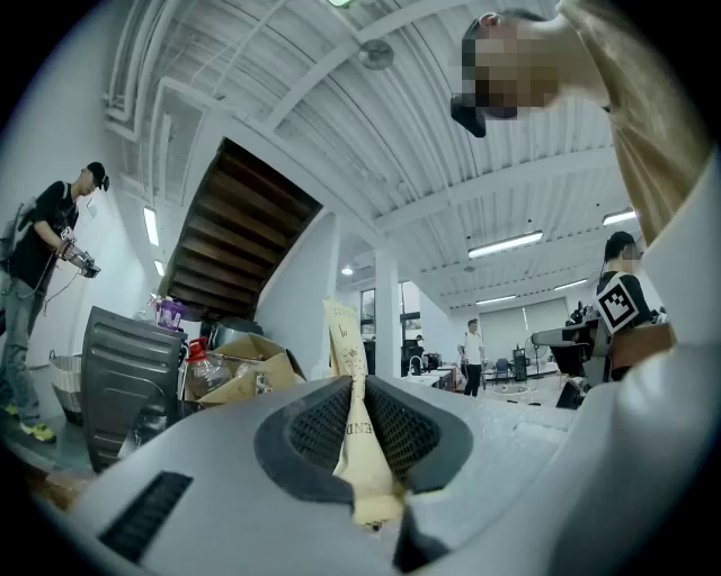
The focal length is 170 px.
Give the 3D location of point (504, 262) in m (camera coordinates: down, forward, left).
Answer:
(-0.563, 2.874, -2.952)

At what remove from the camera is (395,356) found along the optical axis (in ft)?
6.43

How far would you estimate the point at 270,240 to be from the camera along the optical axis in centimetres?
196.1

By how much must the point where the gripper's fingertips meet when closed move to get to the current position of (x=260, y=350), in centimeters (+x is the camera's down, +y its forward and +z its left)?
(42.4, 108.1, 79.0)

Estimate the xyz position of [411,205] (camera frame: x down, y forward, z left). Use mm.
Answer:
(-1094, 2014, -661)

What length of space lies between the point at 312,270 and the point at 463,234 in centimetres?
236.0

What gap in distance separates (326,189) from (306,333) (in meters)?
1.48

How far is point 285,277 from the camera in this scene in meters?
2.29

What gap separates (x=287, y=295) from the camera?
207.5 cm

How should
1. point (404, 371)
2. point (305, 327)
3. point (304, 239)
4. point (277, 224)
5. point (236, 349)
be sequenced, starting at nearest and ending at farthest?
point (236, 349) < point (305, 327) < point (277, 224) < point (304, 239) < point (404, 371)

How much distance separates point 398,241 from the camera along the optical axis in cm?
280.1

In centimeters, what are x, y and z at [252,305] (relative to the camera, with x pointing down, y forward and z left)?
(25.4, 252.2, 175.9)

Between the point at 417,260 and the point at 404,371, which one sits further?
the point at 417,260

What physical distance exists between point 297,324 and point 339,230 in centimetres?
118.8

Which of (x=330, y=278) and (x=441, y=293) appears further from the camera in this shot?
(x=441, y=293)

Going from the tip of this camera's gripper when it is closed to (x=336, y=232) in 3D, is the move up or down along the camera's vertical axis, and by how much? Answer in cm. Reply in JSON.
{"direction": "up", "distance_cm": 71.8}

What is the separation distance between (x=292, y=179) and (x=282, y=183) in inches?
10.80

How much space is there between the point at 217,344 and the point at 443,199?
302.6 centimetres

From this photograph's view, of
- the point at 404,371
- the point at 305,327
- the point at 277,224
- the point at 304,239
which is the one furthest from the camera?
the point at 404,371

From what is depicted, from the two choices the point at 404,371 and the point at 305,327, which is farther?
the point at 404,371

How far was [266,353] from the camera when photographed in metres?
1.14

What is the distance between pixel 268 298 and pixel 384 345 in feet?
6.09

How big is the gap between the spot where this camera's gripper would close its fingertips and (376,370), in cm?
208.9

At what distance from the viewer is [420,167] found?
5.145ft

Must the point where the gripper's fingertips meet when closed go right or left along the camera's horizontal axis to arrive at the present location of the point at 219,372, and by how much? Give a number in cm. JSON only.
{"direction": "left", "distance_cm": 80.0}

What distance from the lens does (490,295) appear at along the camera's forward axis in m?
4.48

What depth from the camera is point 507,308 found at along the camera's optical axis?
5061mm
